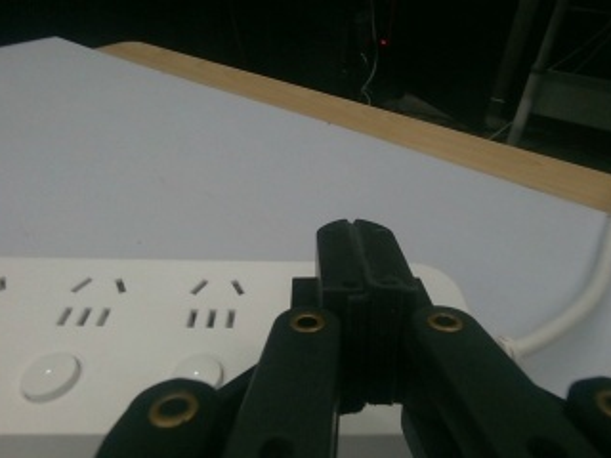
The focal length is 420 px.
The distance between the lens and the white power strip at (96, 315) is 14.0 cm.
The distance between the lens and point (493, 25) is 168.1 cm.
The distance between the lens and point (354, 327) is 7.6 cm.
The distance between the lens and point (105, 415) is 11.3 cm.
The distance between the lens and point (231, 193) is 25.6 cm.
The distance between the lens and point (83, 256) is 20.6 cm.
